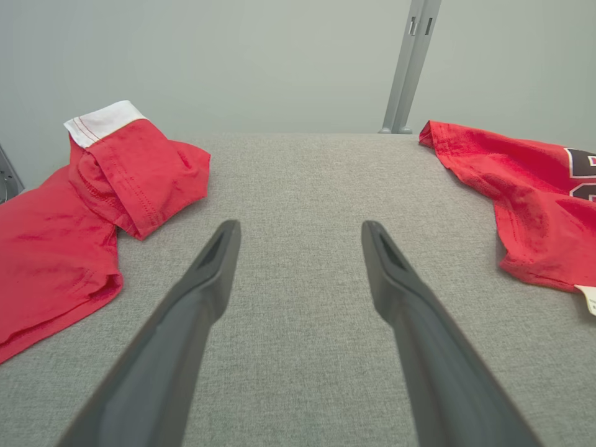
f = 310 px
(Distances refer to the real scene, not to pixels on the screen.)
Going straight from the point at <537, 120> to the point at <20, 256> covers 1.167m.
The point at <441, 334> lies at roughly 0.067m from the camera.
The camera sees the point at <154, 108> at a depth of 0.695m.
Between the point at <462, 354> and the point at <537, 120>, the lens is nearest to the point at <462, 354>.
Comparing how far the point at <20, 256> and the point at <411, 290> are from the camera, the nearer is the point at <411, 290>.
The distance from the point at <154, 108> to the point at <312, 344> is 0.697m.
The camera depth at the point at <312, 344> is 0.203m.
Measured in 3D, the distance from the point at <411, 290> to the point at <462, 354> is 0.018m.
